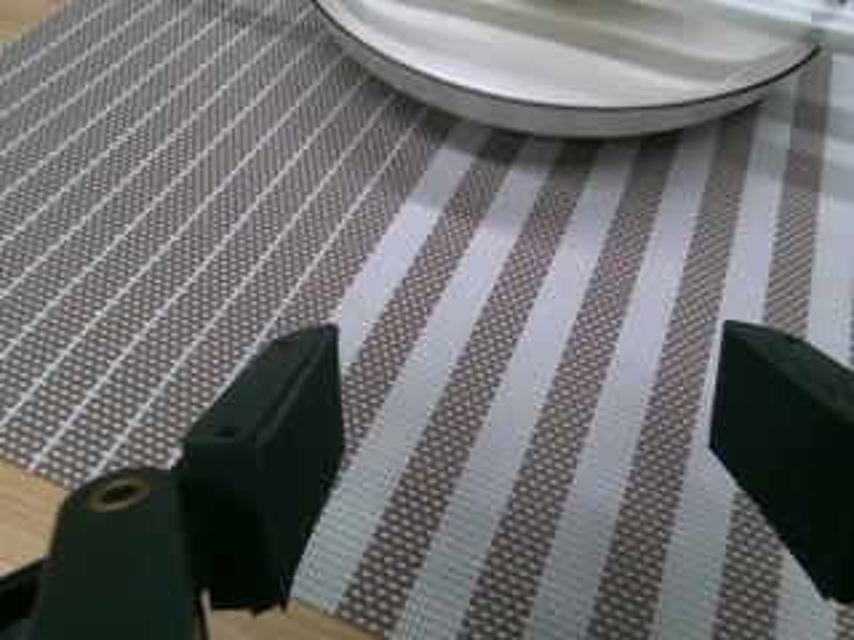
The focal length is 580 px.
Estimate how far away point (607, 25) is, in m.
0.21
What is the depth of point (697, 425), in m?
0.14
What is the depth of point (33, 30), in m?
0.20
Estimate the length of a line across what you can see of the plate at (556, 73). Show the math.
Real size ~ 11.9 cm
Edges: (369, 69), (793, 69)
Size in pixels = 793 - 369 = 424 px
